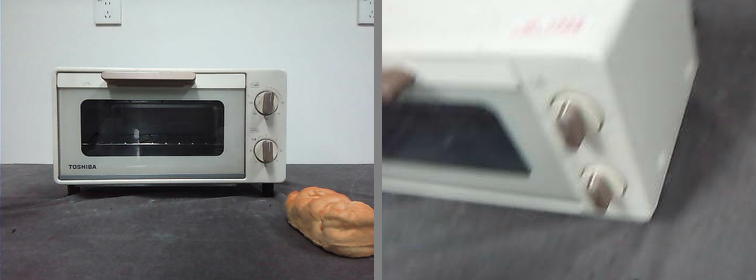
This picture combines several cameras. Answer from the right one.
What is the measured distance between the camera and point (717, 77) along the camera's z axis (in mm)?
539

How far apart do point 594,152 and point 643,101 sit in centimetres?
5.2

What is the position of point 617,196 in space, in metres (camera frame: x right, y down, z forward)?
(0.039, 0.045, 0.380)

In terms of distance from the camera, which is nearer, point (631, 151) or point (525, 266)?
point (631, 151)

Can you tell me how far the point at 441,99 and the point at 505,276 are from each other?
16.9 centimetres

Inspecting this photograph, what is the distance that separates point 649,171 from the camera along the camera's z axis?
1.223 feet

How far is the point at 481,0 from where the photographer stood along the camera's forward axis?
1.165 ft

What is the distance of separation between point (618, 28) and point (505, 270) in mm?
250

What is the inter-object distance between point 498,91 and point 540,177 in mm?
97

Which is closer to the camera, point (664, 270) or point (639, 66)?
point (639, 66)

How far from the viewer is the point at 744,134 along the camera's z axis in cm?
47.0

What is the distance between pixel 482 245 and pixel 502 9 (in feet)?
0.755

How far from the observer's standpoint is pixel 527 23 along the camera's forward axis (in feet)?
1.044

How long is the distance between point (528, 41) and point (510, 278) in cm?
22.5

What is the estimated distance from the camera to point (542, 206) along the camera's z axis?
443mm

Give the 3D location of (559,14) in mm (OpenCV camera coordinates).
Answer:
(-5, -79, 316)

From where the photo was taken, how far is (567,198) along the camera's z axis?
0.418m

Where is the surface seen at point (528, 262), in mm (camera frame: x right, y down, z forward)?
(-37, 112, 437)

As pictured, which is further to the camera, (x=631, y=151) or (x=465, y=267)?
(x=465, y=267)

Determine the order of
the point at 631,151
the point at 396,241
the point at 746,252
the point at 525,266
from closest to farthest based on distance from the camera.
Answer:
the point at 631,151
the point at 746,252
the point at 525,266
the point at 396,241

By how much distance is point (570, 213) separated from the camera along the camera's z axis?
46.3cm

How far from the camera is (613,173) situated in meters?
0.359

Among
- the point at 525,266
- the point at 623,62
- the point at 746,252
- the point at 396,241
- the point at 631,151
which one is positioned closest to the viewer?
the point at 623,62
